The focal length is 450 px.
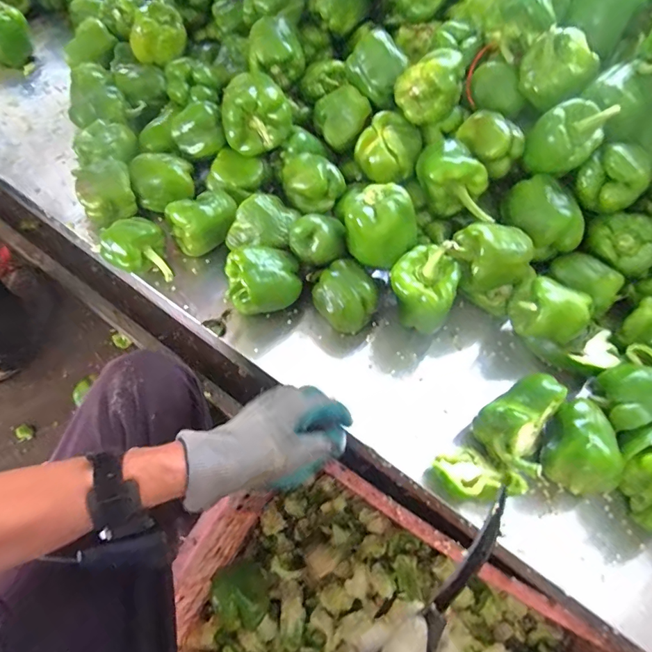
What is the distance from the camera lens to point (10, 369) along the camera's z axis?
2.755ft

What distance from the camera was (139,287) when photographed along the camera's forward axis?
1.966ft

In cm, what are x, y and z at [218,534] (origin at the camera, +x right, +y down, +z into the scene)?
(-13.2, 25.7, 55.5)

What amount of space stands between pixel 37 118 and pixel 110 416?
1.866 feet

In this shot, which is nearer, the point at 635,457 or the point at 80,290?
the point at 635,457

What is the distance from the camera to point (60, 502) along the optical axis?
32.6 centimetres

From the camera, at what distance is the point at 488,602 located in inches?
25.73

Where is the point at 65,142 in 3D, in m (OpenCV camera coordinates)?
(-0.397, -0.279, 0.688)

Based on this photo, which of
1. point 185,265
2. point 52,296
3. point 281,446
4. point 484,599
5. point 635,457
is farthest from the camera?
point 52,296

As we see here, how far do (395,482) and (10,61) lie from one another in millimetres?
881

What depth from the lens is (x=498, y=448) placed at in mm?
449

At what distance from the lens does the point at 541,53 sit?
1.686 feet

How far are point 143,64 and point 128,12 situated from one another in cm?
8.2

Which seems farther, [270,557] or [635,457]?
[270,557]

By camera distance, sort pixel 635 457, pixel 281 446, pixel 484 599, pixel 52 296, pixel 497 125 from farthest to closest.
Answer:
pixel 52 296, pixel 484 599, pixel 497 125, pixel 635 457, pixel 281 446

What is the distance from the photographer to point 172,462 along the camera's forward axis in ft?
1.153

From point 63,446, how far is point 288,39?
0.576m

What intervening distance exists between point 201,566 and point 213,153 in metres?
0.526

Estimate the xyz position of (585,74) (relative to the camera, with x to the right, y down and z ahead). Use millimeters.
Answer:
(297, -288, 517)

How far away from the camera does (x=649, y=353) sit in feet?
1.648

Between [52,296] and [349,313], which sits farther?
[52,296]

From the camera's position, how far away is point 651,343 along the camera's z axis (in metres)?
0.517

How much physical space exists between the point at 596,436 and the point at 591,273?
21.1cm
